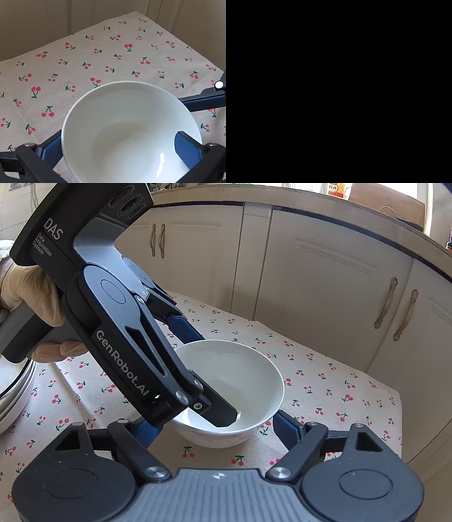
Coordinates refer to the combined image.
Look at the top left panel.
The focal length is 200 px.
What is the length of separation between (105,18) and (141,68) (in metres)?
0.46

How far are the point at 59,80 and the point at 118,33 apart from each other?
129 millimetres

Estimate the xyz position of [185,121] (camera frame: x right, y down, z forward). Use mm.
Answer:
(62, 26, 160)

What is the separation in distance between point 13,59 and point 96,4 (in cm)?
41.5

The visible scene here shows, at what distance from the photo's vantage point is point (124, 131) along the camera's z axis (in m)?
0.18

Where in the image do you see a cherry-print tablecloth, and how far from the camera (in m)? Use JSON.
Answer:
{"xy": [19, 89], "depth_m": 0.219}

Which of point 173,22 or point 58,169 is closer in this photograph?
point 58,169

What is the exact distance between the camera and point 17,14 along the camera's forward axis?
42.8 centimetres

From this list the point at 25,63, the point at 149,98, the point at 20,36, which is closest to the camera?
the point at 149,98

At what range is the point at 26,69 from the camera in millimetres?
240

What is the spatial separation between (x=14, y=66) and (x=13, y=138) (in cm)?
10.6

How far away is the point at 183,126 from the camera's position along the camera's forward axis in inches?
6.34

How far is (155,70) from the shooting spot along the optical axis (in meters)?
0.26

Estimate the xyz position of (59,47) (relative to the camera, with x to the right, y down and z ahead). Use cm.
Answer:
(-7.8, -6.4, 27.2)

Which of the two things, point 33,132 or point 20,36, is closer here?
point 33,132

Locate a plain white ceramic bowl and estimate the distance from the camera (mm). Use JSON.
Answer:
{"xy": [130, 134], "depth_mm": 176}

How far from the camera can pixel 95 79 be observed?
0.794 feet

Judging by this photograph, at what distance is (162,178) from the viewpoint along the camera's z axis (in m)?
0.15

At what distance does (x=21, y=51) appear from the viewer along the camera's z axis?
51.3 centimetres
